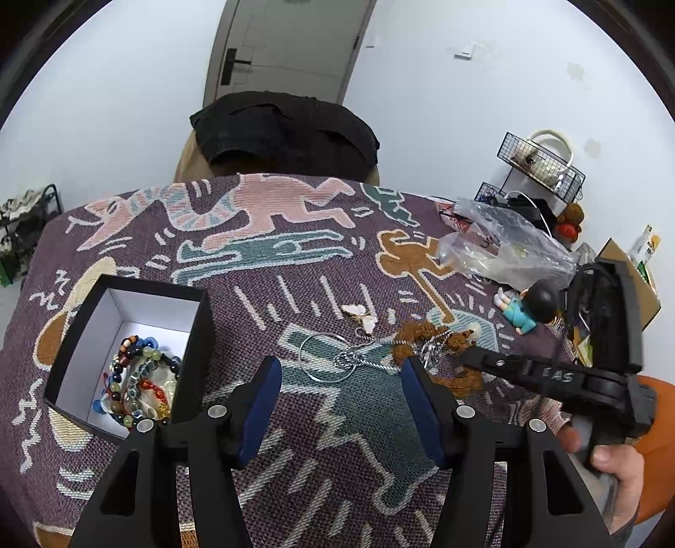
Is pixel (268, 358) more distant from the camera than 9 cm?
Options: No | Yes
Yes
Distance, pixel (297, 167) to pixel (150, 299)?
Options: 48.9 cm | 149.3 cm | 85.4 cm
48.9 cm
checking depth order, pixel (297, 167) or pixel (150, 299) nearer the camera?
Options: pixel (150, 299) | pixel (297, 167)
pixel (150, 299)
